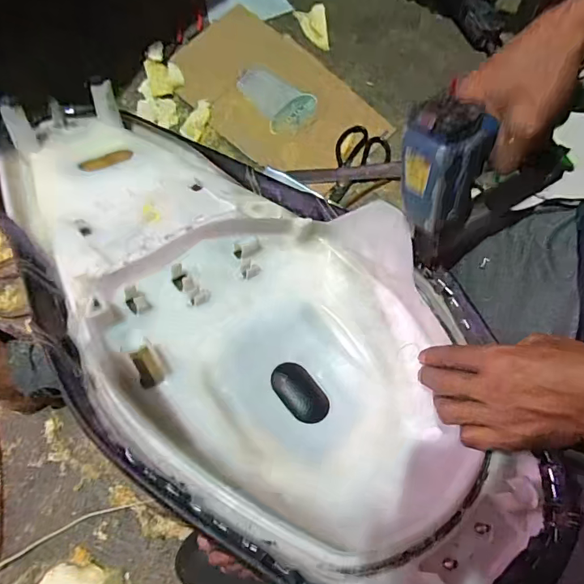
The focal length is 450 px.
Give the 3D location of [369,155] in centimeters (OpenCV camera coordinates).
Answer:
(14.3, -23.3, 83.7)

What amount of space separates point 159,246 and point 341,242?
18.3 centimetres

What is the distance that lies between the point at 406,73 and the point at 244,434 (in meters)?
0.784

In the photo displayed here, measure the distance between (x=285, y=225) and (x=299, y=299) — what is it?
0.082m

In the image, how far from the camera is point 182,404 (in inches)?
15.34

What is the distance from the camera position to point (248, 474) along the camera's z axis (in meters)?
0.360

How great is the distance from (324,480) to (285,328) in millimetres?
154

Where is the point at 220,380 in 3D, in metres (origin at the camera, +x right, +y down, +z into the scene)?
(-0.064, 0.085, 0.416)

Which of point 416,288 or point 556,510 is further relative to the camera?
point 416,288

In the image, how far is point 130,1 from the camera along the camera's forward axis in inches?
43.37

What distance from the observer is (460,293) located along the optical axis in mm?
409

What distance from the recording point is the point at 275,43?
92.4 cm

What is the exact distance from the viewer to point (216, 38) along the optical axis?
3.000 feet

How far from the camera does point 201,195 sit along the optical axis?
55.7 centimetres

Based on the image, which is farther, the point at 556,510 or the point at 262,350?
the point at 262,350

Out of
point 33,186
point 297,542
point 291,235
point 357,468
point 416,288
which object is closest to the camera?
point 297,542

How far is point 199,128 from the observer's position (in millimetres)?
863

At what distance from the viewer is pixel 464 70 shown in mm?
901

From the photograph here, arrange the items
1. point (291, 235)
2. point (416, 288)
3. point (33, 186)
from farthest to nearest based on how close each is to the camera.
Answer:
point (33, 186)
point (291, 235)
point (416, 288)

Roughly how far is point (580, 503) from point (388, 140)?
2.259 feet

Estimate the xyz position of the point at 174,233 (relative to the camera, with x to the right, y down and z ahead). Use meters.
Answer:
(-0.115, -0.053, 0.481)

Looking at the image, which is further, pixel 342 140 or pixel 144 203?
pixel 342 140

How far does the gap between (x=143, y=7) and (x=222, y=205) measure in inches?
31.78
